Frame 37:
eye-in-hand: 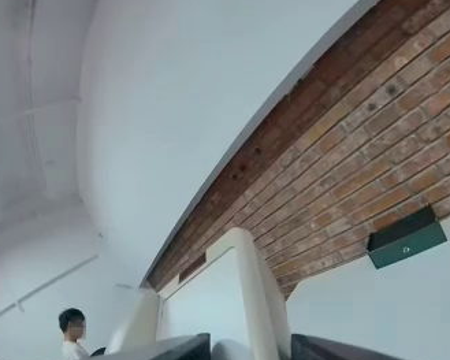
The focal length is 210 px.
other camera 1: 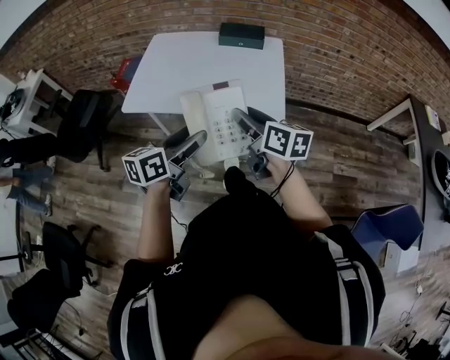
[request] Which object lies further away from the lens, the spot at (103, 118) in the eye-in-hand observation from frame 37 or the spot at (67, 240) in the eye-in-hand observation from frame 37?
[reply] The spot at (67, 240) in the eye-in-hand observation from frame 37
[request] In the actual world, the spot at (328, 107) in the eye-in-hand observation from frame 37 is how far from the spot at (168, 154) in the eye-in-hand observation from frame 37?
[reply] Approx. 799 mm
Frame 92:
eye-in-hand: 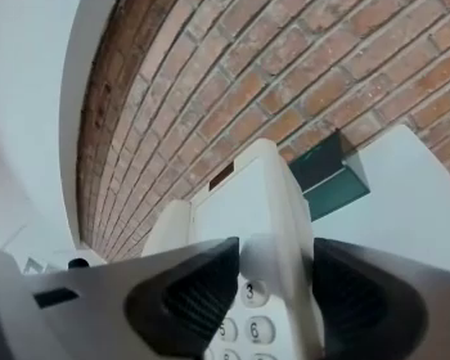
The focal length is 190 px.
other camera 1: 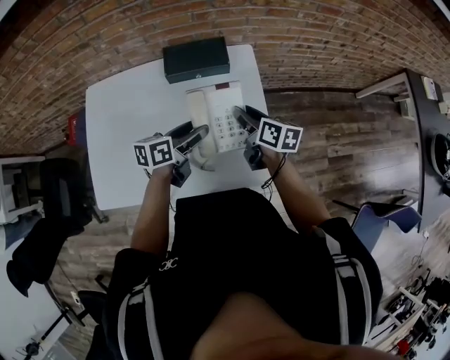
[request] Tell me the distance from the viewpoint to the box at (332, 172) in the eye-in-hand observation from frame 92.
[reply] Approx. 285 mm
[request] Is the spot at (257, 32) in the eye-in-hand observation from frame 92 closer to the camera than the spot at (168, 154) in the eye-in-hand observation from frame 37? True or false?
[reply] True
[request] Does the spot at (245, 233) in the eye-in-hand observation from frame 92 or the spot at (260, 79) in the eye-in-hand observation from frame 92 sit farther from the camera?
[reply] The spot at (260, 79) in the eye-in-hand observation from frame 92
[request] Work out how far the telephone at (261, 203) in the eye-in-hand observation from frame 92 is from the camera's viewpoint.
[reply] Approx. 110 mm
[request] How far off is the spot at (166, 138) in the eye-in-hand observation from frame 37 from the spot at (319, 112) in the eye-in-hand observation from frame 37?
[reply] Approx. 751 mm
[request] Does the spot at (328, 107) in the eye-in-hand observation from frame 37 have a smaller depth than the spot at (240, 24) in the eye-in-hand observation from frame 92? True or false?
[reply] False
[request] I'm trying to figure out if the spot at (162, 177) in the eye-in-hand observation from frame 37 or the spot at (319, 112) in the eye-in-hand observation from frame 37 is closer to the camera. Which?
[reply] The spot at (319, 112) in the eye-in-hand observation from frame 37
